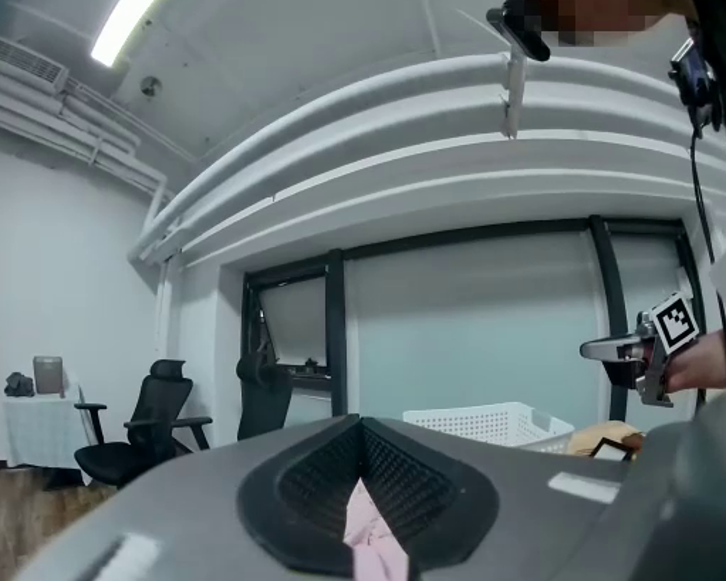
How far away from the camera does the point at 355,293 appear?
150.2 cm

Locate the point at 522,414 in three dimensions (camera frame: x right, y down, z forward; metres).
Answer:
(0.459, 0.342, 0.470)

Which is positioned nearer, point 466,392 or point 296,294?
point 466,392

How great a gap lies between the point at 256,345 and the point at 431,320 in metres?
1.547

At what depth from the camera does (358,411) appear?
1292 mm

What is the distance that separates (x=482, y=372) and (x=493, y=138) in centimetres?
123.4

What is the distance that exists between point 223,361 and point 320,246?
1240mm

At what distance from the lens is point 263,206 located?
52.05 inches

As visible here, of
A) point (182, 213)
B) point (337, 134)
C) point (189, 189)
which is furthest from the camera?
point (182, 213)

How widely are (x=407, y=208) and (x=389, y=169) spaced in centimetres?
23.3

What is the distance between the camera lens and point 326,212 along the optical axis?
4.261 ft

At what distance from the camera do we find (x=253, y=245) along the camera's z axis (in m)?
1.507

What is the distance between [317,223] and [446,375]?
1.213 meters

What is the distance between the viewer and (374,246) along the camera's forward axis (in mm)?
1455

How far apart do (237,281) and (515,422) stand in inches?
82.97

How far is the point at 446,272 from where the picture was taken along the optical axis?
1.303 metres

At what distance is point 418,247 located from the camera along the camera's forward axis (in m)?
1.369

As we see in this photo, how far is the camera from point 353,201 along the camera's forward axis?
1.248 metres

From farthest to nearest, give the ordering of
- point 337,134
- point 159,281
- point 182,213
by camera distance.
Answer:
point 159,281 > point 182,213 > point 337,134

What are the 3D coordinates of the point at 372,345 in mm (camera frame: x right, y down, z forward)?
(66, 364, 1372)

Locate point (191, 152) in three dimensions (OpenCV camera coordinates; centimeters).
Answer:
(-202.0, -170.7, 193.0)

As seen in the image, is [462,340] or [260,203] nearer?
[462,340]
